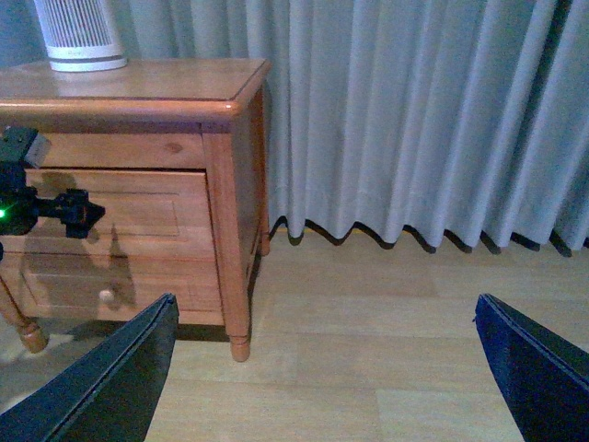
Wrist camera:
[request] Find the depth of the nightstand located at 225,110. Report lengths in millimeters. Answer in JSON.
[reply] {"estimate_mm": 444}
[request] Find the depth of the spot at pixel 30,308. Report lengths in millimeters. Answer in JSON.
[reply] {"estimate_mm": 661}
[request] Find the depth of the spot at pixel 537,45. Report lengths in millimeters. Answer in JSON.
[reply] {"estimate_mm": 752}
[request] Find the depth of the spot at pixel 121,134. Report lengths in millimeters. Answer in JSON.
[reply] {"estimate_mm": 477}
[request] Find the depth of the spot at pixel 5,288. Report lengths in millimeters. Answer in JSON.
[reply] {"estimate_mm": 637}
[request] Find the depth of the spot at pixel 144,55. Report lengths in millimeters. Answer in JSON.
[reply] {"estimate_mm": 859}
